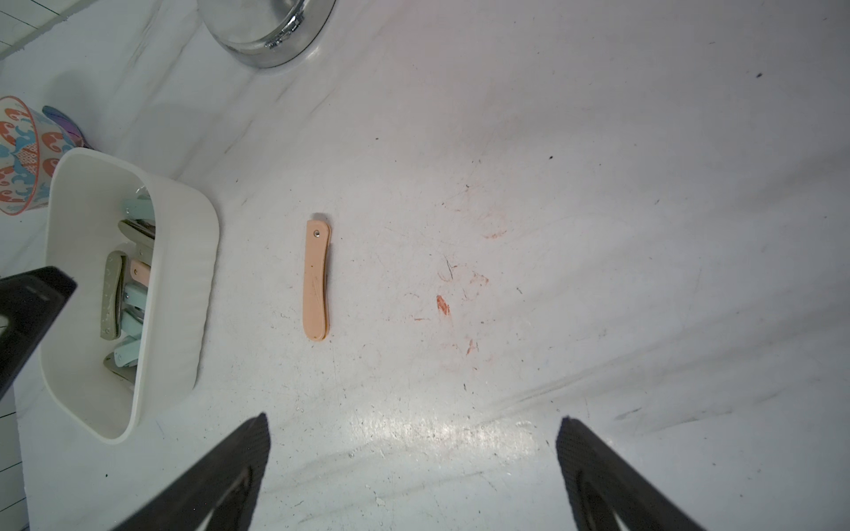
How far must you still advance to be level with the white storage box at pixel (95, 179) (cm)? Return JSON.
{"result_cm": 24.4}
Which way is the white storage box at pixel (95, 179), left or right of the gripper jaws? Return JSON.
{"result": "left"}
